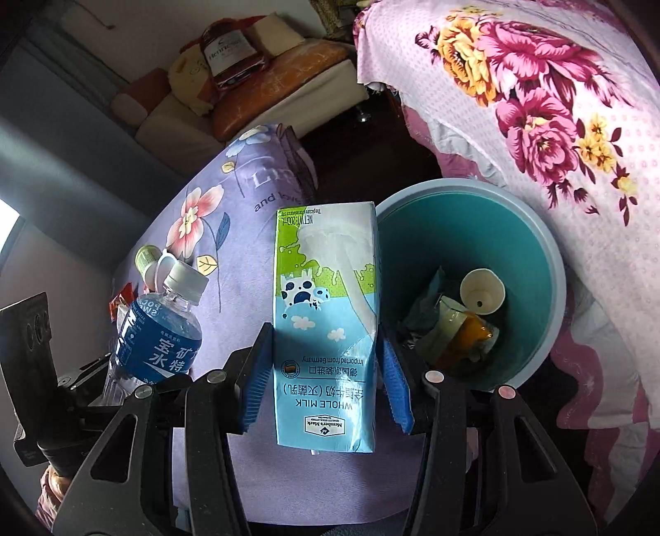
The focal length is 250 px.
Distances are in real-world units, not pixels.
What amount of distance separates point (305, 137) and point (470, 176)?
96.3 centimetres

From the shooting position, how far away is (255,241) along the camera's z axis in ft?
0.898

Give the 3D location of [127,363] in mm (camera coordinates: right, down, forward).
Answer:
(-134, 66, 123)

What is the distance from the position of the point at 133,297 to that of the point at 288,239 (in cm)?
47.4

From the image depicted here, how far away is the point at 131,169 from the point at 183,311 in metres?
0.848

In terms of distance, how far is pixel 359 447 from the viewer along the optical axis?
0.095 metres

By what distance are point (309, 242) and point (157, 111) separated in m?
1.092

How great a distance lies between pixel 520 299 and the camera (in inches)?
10.12

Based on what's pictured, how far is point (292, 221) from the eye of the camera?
123 mm

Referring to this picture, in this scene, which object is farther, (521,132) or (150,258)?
(150,258)

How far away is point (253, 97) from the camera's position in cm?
81.4

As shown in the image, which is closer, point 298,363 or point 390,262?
point 298,363

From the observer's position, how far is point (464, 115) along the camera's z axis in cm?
29.4

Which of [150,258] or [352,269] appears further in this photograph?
[150,258]

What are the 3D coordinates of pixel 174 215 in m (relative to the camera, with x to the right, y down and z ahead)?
(-0.314, -0.105, 0.451)

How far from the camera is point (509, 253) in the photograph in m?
0.252

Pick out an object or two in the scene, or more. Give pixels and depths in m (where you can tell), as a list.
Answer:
- pink floral cover (557,103)
- teal trash bin (536,264): 0.193 m
- paper cup (483,290): 0.336 m

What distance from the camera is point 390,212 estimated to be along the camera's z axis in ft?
0.910
